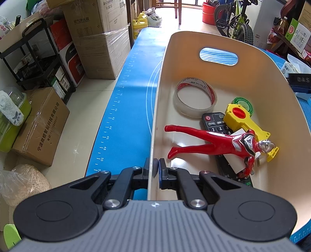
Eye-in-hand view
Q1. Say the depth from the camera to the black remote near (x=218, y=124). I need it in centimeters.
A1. 23cm

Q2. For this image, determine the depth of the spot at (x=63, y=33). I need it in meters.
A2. 0.61m

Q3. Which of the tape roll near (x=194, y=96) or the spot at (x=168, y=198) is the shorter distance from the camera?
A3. The spot at (x=168, y=198)

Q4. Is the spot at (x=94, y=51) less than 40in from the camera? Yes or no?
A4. Yes

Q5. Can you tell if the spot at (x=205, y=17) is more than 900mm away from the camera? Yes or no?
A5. Yes

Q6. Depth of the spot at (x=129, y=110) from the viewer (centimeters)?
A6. 27cm

